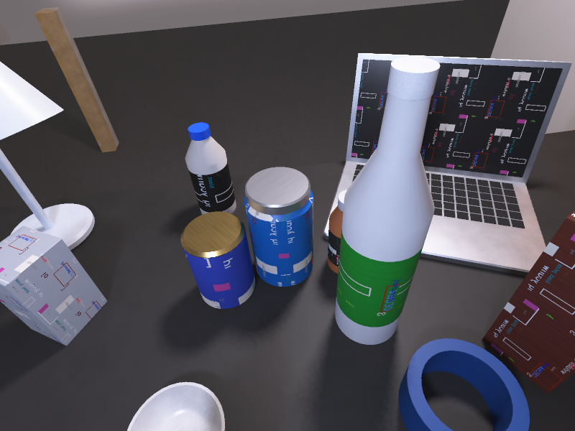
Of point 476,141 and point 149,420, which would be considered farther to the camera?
point 476,141

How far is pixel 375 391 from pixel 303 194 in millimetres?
222

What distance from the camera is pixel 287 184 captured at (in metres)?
0.385

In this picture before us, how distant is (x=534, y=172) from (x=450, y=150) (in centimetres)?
17.1

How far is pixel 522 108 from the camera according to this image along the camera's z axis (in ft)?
1.736

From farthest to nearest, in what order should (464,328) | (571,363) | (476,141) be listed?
(476,141), (464,328), (571,363)

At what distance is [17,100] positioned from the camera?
1.101 feet

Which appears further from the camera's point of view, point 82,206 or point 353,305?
point 82,206

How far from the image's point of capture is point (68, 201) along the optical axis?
2.040 ft

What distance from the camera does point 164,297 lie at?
45.4 centimetres

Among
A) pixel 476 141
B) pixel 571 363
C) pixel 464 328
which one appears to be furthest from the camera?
pixel 476 141

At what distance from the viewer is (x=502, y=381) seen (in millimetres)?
310

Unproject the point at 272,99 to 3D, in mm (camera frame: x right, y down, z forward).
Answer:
(-104, -823, 2386)

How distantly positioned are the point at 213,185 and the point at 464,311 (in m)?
0.385

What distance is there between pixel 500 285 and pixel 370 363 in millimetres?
211

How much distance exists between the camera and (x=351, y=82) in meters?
2.531

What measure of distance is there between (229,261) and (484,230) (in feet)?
1.238

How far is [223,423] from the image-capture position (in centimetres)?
31.3

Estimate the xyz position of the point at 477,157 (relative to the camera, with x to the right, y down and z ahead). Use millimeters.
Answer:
(327, -99, 579)

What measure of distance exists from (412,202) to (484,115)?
398mm

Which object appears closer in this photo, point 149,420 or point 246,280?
point 149,420

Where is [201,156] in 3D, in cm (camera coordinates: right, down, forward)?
(-12.5, -8.5, 49.0)

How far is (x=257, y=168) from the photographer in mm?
1761
